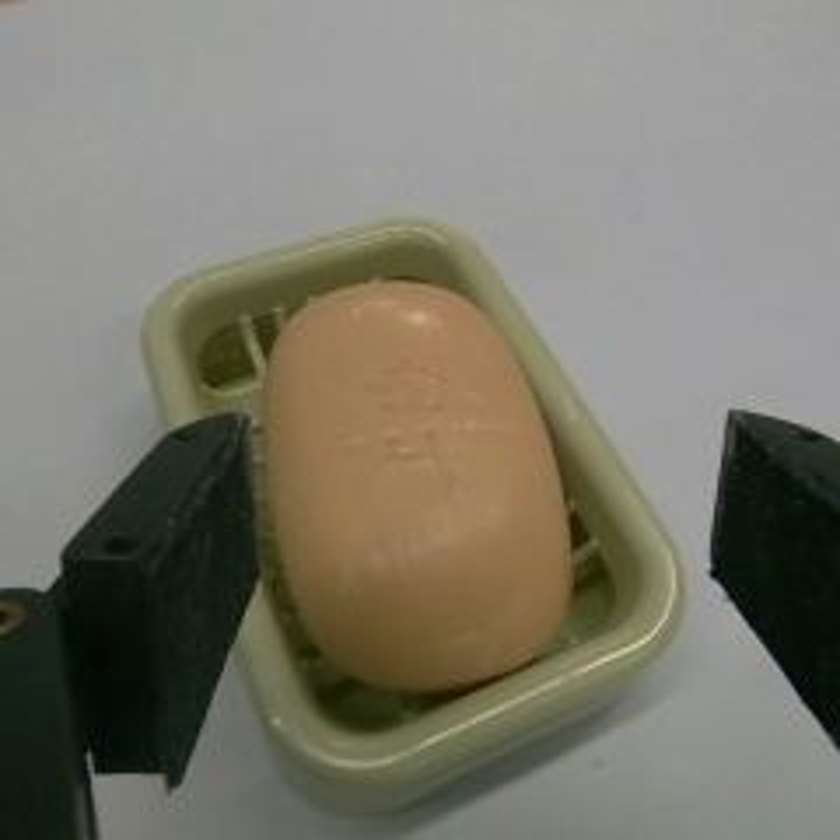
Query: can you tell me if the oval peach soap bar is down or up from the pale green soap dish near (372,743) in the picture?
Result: up
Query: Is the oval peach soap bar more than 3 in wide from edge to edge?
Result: Nope.
